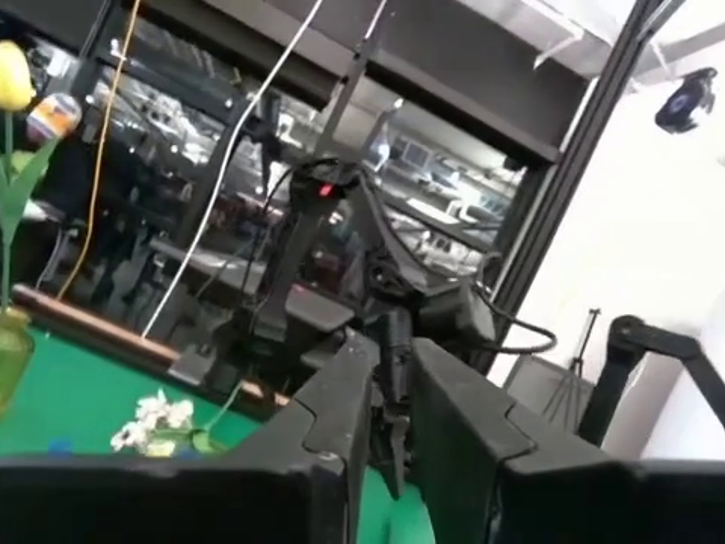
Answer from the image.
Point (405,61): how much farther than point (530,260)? ~2.64 m
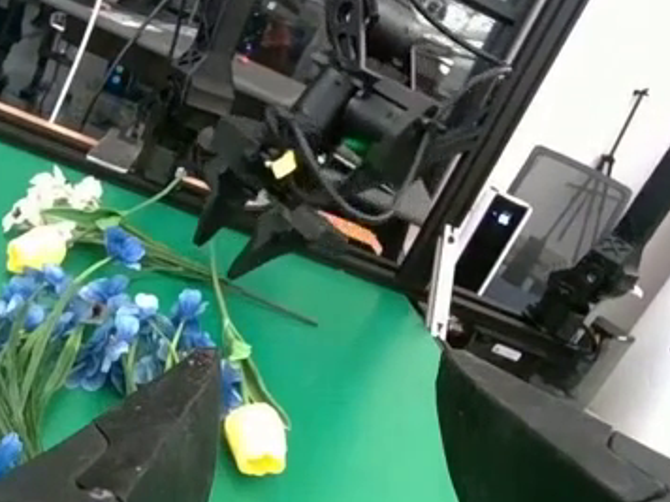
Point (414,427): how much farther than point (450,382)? ~0.44 m
